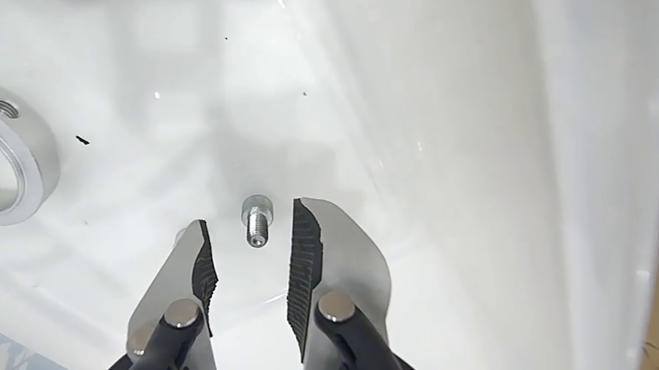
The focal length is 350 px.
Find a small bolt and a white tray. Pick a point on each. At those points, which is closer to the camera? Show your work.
Small bolt: pixel (252, 219), depth ≈ 13.4 cm
White tray: pixel (451, 77), depth ≈ 11.2 cm
Comparison: 11.2 < 13.4
Answer: white tray
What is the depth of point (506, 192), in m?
0.140
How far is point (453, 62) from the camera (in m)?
0.109
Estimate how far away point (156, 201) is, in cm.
13.9
